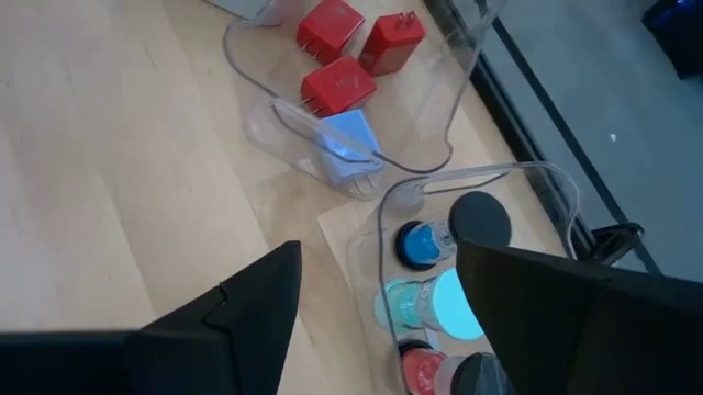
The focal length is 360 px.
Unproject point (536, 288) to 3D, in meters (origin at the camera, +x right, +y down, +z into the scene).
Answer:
(0.038, 0.019, 0.072)

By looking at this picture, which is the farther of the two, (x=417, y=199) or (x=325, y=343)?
(x=417, y=199)

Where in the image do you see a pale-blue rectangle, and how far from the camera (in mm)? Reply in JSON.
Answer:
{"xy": [350, 136], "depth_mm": 313}

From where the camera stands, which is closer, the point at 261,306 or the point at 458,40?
the point at 261,306

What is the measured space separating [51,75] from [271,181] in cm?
19.4

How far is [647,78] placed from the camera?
1981mm

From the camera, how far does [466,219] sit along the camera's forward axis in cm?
23.9

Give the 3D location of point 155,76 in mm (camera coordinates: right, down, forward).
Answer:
(-170, -105, 311)

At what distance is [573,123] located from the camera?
170.4cm

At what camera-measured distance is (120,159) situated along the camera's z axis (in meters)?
0.282

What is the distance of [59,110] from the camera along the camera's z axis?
280 millimetres

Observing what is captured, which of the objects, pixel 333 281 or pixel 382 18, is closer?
pixel 333 281

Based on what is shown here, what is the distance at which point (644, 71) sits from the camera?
1.992 meters

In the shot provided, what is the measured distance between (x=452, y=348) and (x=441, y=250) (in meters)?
0.098

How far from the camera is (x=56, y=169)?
26.7 centimetres

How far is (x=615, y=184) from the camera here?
1659 mm

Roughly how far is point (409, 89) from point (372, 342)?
25.8 cm

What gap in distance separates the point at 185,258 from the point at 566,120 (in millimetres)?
1878
